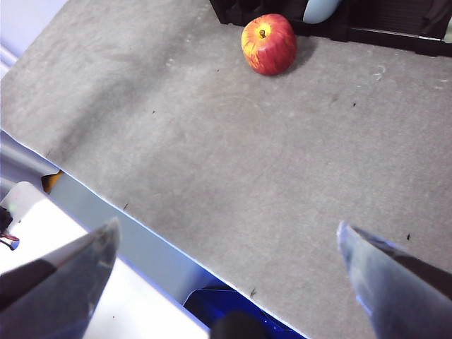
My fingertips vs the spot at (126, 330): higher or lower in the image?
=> Higher
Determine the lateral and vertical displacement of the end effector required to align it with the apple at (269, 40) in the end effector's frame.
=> 4.8 cm right, 7.7 cm up
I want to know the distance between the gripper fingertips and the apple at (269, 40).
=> Around 32.4 cm
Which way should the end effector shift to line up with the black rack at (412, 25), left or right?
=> Right
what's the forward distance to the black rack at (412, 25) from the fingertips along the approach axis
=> Around 31.1 cm
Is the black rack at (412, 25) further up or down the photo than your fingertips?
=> Up
